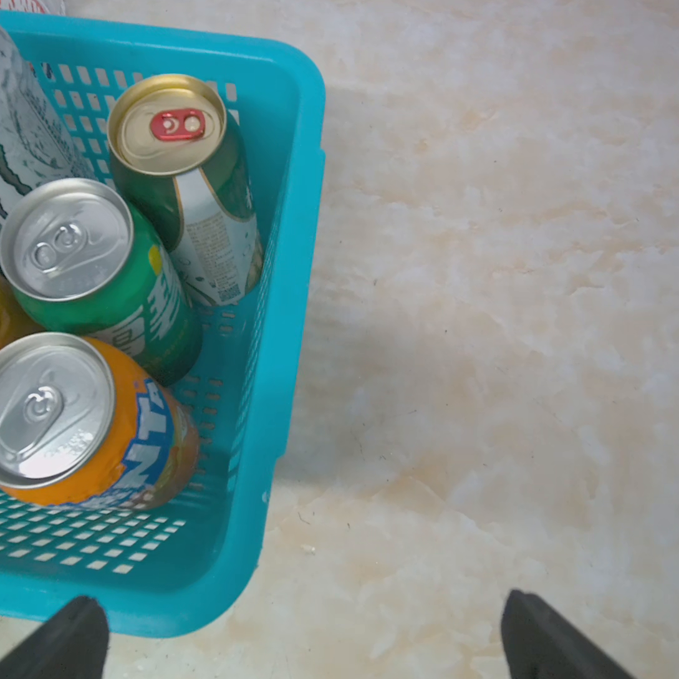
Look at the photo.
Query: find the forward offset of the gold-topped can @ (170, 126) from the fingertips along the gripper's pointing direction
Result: 5.8in
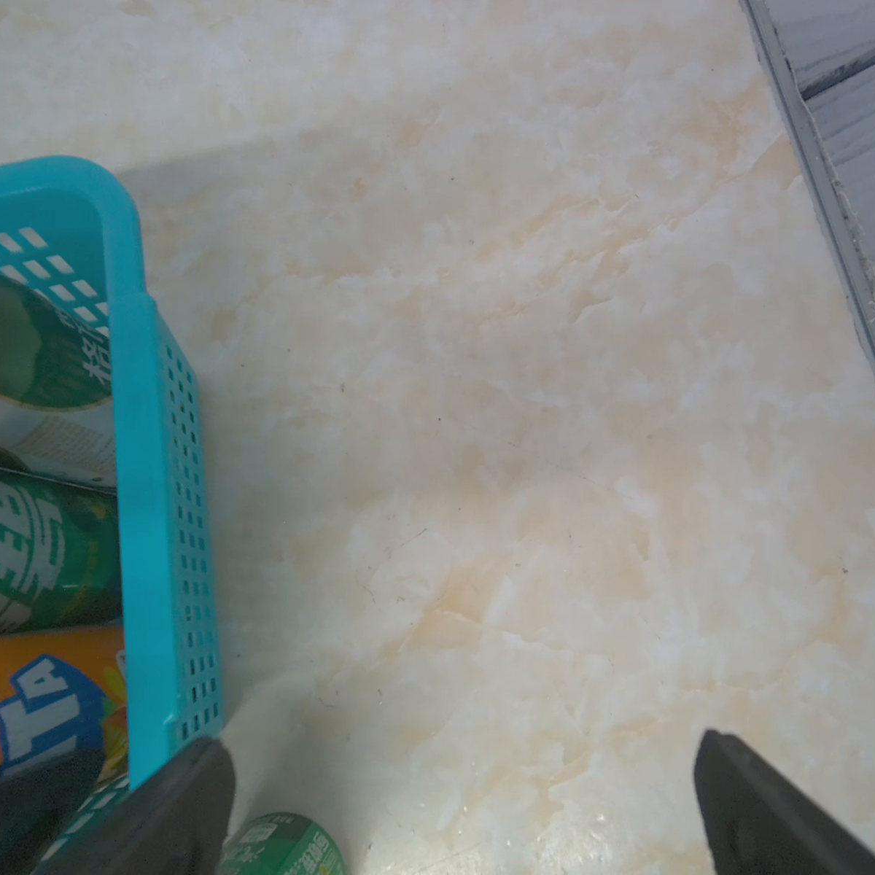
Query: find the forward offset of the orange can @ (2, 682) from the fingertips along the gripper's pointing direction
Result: 2.0in
